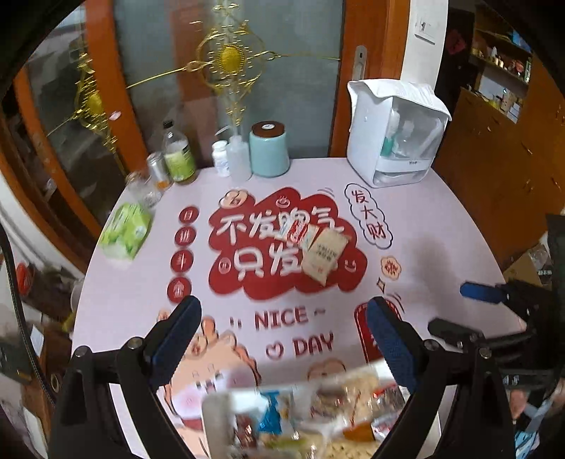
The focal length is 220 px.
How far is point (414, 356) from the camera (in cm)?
6.1
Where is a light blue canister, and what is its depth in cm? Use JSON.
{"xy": [268, 150], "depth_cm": 52.5}
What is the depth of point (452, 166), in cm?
159.5
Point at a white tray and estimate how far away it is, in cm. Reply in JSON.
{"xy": [215, 413], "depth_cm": 22.3}
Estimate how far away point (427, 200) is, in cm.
55.2
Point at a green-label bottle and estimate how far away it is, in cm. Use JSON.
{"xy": [178, 157], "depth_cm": 50.4}
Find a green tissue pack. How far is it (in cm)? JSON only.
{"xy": [127, 230], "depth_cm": 43.5}
